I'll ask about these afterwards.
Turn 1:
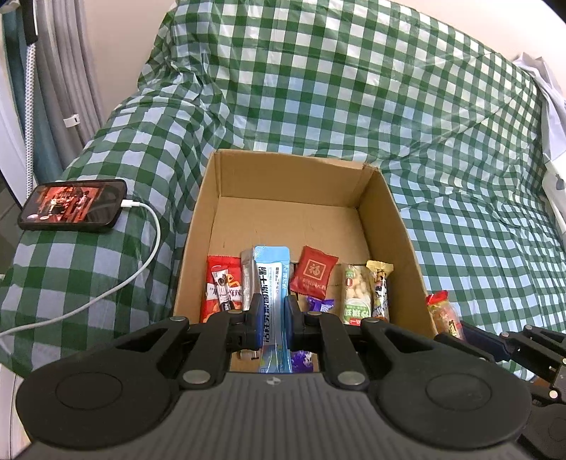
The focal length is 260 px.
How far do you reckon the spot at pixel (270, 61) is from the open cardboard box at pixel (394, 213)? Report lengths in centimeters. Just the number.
44
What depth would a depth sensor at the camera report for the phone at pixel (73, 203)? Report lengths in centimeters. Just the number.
25
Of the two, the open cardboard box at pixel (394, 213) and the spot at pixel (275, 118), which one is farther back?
spot at pixel (275, 118)
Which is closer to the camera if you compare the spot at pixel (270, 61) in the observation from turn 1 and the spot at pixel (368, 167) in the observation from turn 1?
spot at pixel (368, 167) in the observation from turn 1
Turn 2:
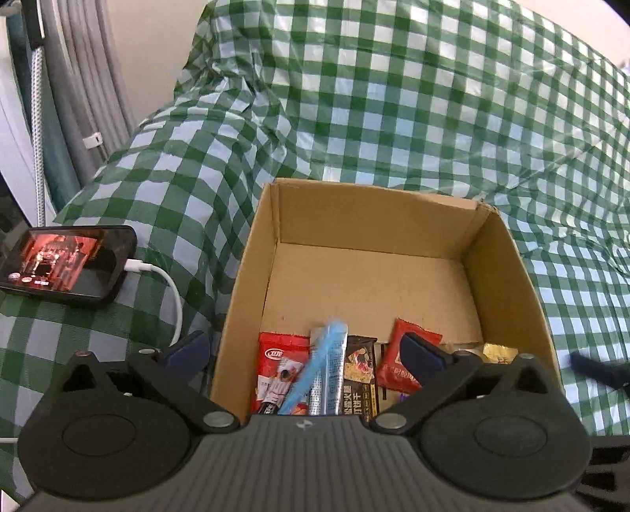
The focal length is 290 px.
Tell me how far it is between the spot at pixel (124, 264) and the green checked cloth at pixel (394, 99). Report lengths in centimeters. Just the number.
49
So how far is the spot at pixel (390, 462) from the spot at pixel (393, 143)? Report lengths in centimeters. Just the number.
54
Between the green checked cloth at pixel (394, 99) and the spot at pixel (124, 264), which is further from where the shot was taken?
green checked cloth at pixel (394, 99)
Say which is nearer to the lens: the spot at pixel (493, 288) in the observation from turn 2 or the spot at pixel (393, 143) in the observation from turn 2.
spot at pixel (493, 288) in the observation from turn 2
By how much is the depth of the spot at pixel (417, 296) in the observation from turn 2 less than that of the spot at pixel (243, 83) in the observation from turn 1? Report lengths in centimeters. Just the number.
19
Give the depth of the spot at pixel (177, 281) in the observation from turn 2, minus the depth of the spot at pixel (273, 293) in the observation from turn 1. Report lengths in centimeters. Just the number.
9
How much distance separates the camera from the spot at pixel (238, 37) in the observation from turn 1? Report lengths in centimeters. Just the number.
47
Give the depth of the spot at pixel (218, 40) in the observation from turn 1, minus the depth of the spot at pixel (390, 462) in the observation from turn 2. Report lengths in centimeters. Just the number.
42
